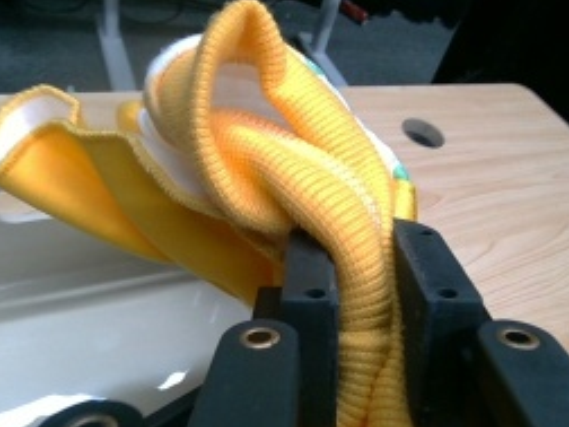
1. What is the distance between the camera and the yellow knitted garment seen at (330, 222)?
9.2 cm
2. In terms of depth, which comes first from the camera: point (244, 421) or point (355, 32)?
point (244, 421)
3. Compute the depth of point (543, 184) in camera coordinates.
51.3 cm
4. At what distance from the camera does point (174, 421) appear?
6.6 cm
